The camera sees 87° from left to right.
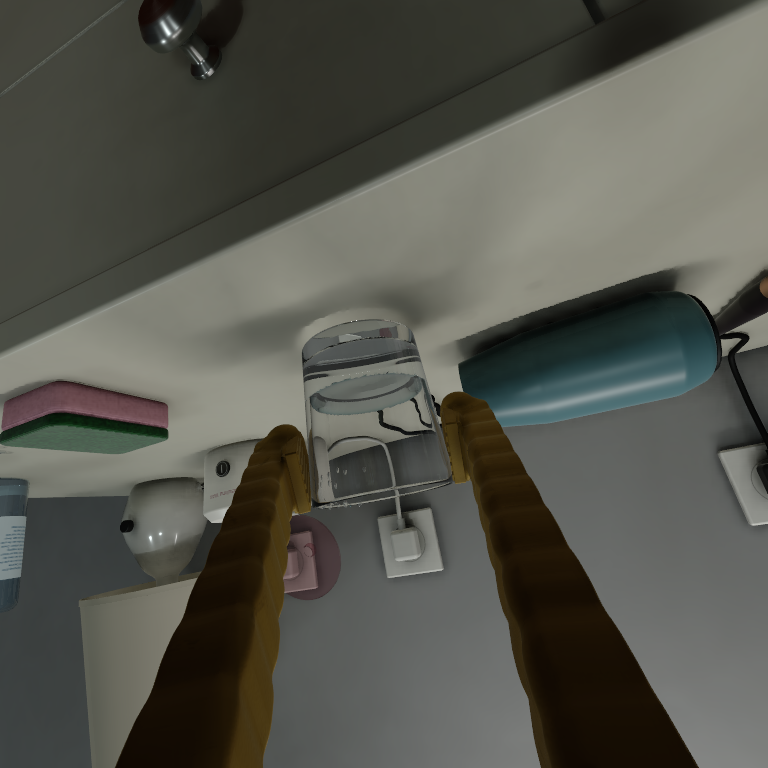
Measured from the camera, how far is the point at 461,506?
566 millimetres

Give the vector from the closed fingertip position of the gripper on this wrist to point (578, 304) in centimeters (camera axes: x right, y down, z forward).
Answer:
(13.5, -8.8, 3.8)

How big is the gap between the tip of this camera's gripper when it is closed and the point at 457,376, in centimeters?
16.4

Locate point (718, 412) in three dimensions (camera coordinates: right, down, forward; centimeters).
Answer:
(40.5, 3.5, 48.4)

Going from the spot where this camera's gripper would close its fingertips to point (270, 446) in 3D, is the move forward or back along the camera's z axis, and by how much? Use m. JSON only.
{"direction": "back", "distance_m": 0.020}

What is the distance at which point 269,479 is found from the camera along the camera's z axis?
6.74 inches

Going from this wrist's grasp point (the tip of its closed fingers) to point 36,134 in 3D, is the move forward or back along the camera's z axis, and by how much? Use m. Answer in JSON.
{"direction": "forward", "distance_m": 0.040}

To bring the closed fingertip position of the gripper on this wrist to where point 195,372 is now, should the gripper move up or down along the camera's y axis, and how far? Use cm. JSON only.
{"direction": "up", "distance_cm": 4.2}

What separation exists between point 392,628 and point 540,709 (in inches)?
22.66

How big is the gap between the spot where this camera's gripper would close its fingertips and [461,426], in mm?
59

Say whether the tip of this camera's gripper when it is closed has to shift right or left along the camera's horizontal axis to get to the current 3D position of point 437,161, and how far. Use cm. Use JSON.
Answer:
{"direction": "right", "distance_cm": 2.3}

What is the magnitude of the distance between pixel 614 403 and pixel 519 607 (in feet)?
0.708

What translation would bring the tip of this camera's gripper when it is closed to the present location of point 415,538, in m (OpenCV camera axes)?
(0.048, 0.178, 0.320)

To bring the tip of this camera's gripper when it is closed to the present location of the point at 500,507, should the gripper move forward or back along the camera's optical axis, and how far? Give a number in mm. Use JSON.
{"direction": "back", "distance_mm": 113}

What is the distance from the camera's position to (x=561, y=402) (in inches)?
10.24

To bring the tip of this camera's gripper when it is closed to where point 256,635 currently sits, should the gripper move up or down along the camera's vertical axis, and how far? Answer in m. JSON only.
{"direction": "down", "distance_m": 0.025}

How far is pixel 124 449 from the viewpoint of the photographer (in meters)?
0.298

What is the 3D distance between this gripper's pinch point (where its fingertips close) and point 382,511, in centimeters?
40.6

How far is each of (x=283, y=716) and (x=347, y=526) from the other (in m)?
0.284

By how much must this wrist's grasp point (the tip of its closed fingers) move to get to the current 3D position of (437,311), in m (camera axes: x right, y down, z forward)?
(0.037, -0.078, 0.010)
